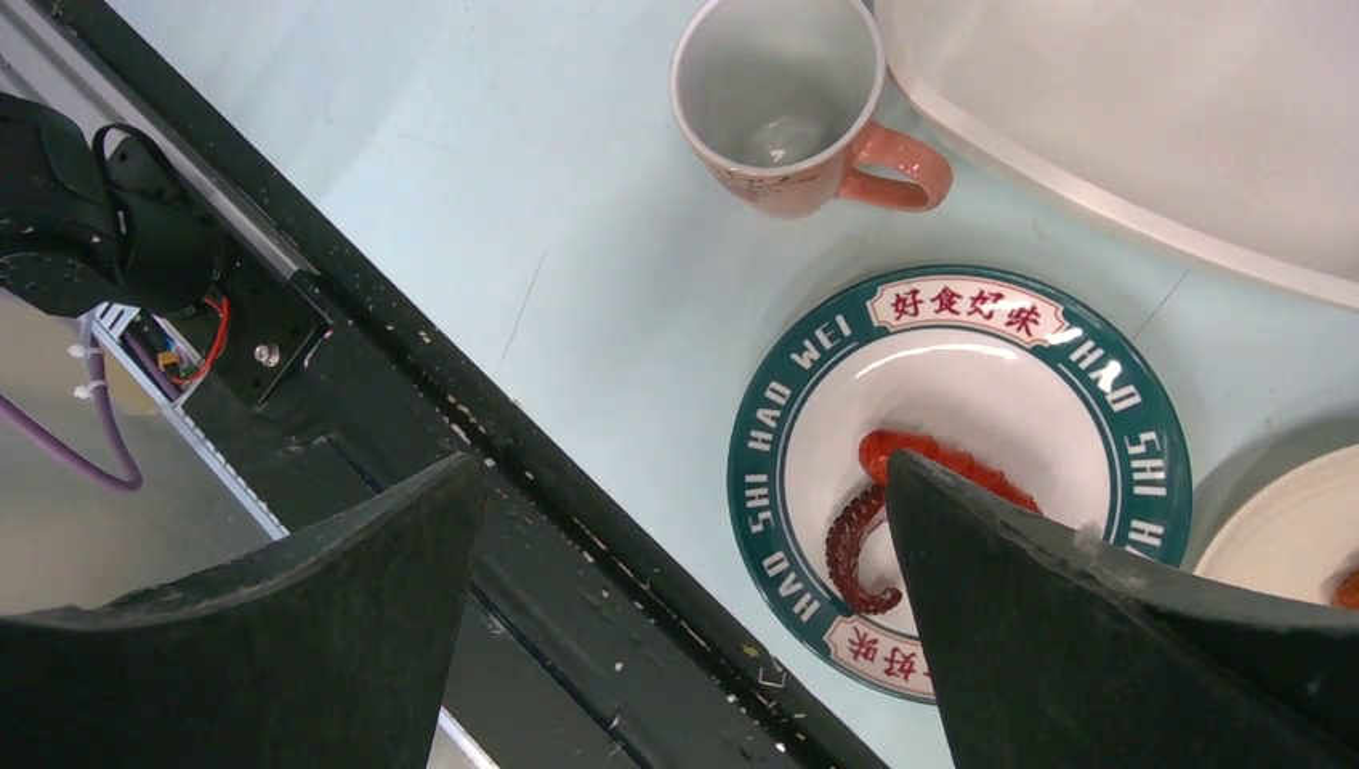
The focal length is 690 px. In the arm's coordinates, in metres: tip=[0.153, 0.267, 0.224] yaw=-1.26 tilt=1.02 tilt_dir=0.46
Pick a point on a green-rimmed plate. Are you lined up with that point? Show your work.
Green-rimmed plate: pixel (955, 353)
Spot straight below the gripper: (779, 465)
Error right in the image ≈ 0.084 m
Error up in the image ≈ 0.054 m
Image right, in the arm's axes = (cos(yaw), sin(yaw)) = (cos(-1.26), sin(-1.26)) = (0.306, -0.952)
Image up, in the arm's axes = (-sin(yaw), cos(yaw)) = (0.952, 0.306)
Move = error right × image right + error up × image up = 0.084 × (0.306, -0.952) + 0.054 × (0.952, 0.306) = (0.077, -0.063) m
New position = tip + move = (0.153, 0.267) + (0.077, -0.063) = (0.230, 0.204) m
Length of the move = √(0.077² + (-0.063)²) = 0.099 m
Lined up (within 0.02 m)? 0.099 ≥ 0.02, so no
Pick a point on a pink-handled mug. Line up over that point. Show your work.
Pink-handled mug: pixel (776, 68)
Spot straight below the gripper: (779, 465)
Error right in the image ≈ 0.006 m
Error up in the image ≈ 0.178 m
Image right, in the arm's axes = (cos(yaw), sin(yaw)) = (cos(-1.26), sin(-1.26)) = (0.306, -0.952)
Image up, in the arm's axes = (-sin(yaw), cos(yaw)) = (0.952, 0.306)
Move = error right × image right + error up × image up = 0.006 × (0.306, -0.952) + 0.178 × (0.952, 0.306) = (0.171, 0.049) m
New position = tip + move = (0.153, 0.267) + (0.171, 0.049) = (0.324, 0.316) m
Length of the move = √(0.171² + 0.049²) = 0.178 m
Already lined up (within 0.02 m)? 0.178 ≥ 0.02, so no
